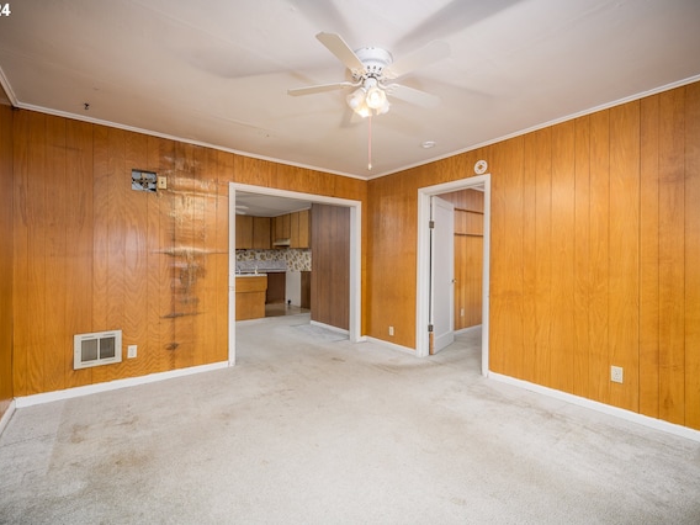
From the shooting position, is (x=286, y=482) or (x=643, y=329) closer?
(x=286, y=482)

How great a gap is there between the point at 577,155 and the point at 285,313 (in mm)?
6249

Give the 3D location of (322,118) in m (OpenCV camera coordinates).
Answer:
(-0.25, -1.30, 2.97)

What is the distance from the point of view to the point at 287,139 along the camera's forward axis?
138 inches

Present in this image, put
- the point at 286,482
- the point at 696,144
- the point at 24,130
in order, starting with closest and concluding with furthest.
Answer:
the point at 286,482, the point at 696,144, the point at 24,130

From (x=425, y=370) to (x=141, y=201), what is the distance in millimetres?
3549

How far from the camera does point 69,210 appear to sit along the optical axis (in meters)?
2.96

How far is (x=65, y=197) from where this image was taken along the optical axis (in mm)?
2950

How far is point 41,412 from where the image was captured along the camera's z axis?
266 centimetres

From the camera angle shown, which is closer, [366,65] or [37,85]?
[366,65]

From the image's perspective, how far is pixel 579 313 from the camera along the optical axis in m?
2.89

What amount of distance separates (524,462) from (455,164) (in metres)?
3.05

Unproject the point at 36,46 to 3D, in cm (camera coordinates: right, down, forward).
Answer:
(-192, -132, 199)

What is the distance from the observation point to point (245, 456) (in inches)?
82.7

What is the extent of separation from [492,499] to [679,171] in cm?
261

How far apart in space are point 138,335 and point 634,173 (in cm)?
465

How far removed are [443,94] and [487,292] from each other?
6.83 feet

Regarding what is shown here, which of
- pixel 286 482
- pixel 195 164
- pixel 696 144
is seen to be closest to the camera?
pixel 286 482

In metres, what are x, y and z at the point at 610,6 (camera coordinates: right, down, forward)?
(1.32, -1.29, 1.66)

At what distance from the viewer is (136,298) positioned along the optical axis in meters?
3.27

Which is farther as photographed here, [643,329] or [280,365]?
[280,365]

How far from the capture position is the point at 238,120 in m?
3.02

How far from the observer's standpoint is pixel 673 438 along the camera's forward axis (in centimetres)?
234
